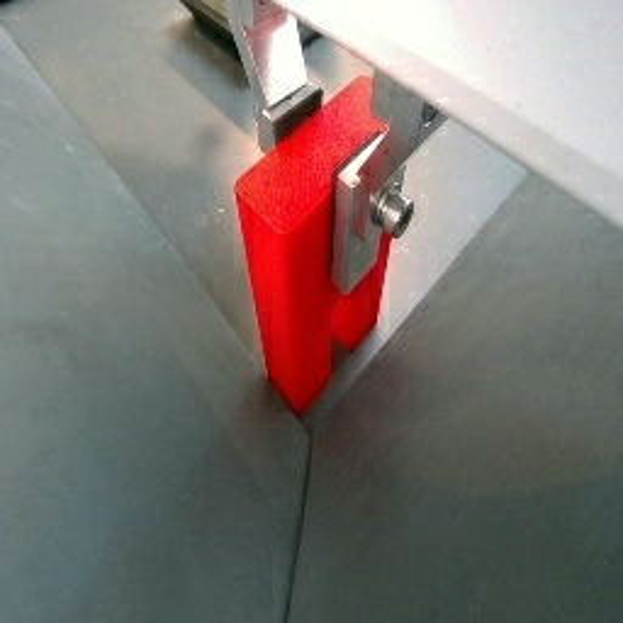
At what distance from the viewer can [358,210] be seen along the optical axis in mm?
117

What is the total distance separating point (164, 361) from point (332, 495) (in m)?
0.079

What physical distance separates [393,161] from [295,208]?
3.1 cm

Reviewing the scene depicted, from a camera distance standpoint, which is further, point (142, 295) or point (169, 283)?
point (169, 283)

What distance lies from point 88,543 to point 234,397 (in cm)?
7.7

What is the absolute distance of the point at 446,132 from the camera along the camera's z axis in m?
0.283

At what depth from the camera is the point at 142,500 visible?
0.362 feet

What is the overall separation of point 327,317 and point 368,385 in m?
0.039

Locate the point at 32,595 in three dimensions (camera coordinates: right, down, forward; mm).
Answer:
(-59, 46, 82)

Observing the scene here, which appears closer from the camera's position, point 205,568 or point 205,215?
point 205,568

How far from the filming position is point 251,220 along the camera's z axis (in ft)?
0.406

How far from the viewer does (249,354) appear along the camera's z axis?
0.653ft

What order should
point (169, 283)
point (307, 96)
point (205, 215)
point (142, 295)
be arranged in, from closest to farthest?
point (307, 96)
point (142, 295)
point (169, 283)
point (205, 215)

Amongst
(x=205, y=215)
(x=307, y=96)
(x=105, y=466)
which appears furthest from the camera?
(x=205, y=215)

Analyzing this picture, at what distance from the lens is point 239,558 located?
0.115 m

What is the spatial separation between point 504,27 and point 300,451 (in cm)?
13.8

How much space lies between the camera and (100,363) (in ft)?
0.450

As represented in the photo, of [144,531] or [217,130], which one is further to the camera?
[217,130]

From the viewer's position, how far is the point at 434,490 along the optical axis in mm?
108

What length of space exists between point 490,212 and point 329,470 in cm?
17.5

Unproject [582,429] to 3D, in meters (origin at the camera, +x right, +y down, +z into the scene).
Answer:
(0.068, 0.022, 0.092)

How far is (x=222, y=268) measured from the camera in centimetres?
23.6

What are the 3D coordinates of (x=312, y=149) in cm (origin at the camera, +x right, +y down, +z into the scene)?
(0.3, -4.1, 12.8)
